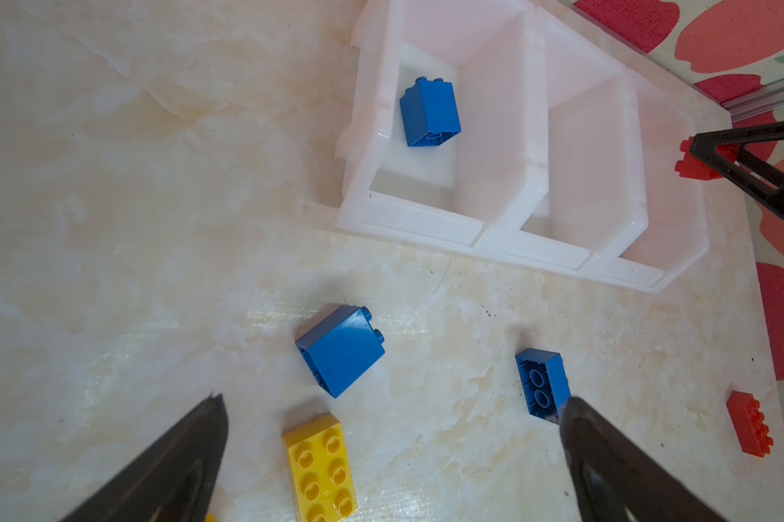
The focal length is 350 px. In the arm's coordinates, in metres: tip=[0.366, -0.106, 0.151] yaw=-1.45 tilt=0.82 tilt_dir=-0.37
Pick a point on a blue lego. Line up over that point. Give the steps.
Blue lego: at (340, 346)
Where the gripper would land: (287, 353)
Offset right in the image ~ 0.024 m
Offset up in the image ~ 0.005 m
Image right, in the arm's axes = (cos(yaw), sin(yaw)) = (cos(-1.45), sin(-1.45)) = (0.121, -0.993)
Image up, in the arm's axes = (-sin(yaw), cos(yaw)) = (0.993, 0.121)
Move = offset right * image right + offset up * image up = 0.024 * (0.121, -0.993) + 0.005 * (0.993, 0.121) = (0.008, -0.023) m
New position = tip + move = (0.366, -0.106) + (0.008, -0.023) = (0.374, -0.129) m
Length of the move = sqrt(0.008**2 + (-0.023)**2) = 0.024 m
Lined up before moving (within 0.02 m)? 0.024 >= 0.02, so no
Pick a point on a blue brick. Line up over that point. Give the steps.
Blue brick: at (542, 367)
Where the gripper would land: (287, 353)
Offset right in the image ~ 0.204 m
Offset up in the image ~ -0.022 m
Image right, in the arm's axes = (cos(yaw), sin(yaw)) = (cos(-1.45), sin(-1.45)) = (0.121, -0.993)
Image up, in the arm's axes = (-sin(yaw), cos(yaw)) = (0.993, 0.121)
Move = offset right * image right + offset up * image up = 0.204 * (0.121, -0.993) + (-0.022) * (0.993, 0.121) = (0.003, -0.205) m
New position = tip + move = (0.366, -0.106) + (0.003, -0.205) = (0.369, -0.311) m
Length of the move = sqrt(0.003**2 + (-0.205)**2) = 0.205 m
Lined up before moving (within 0.02 m)? 0.205 >= 0.02, so no
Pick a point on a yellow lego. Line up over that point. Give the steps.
Yellow lego: at (315, 444)
Where the gripper would land: (287, 353)
Offset right in the image ~ 0.016 m
Offset up in the image ~ -0.046 m
Image right, in the arm's axes = (cos(yaw), sin(yaw)) = (cos(-1.45), sin(-1.45)) = (0.121, -0.993)
Image up, in the arm's axes = (-sin(yaw), cos(yaw)) = (0.993, 0.121)
Move = offset right * image right + offset up * image up = 0.016 * (0.121, -0.993) + (-0.046) * (0.993, 0.121) = (-0.044, -0.021) m
New position = tip + move = (0.366, -0.106) + (-0.044, -0.021) = (0.322, -0.127) m
Length of the move = sqrt((-0.044)**2 + (-0.021)**2) = 0.049 m
Lined up before moving (within 0.02 m)? 0.049 >= 0.02, so no
